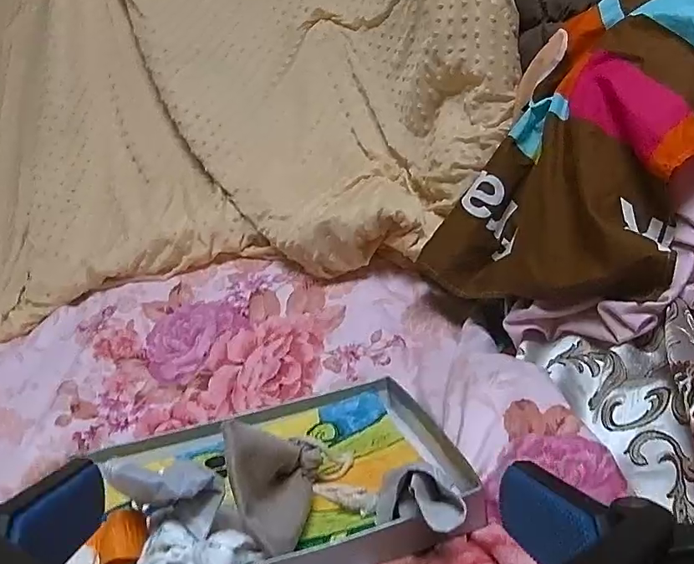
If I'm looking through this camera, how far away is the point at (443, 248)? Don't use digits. Seventy-one centimetres
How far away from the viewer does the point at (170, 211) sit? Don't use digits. Eighty-seven centimetres
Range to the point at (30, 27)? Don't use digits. One hundred four centimetres
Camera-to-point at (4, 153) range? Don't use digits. One hundred two centimetres
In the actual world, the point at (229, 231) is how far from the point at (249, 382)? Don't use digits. Twenty-four centimetres
